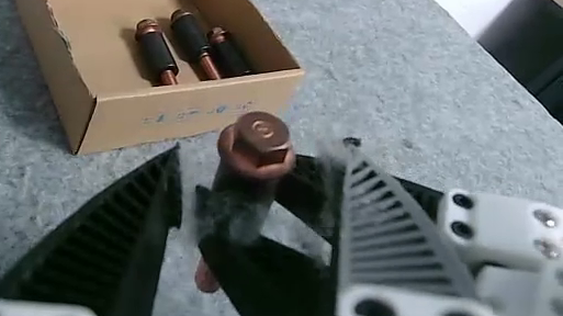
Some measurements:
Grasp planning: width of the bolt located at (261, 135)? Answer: 1.4 centimetres
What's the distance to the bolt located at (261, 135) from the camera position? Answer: 12.2 centimetres
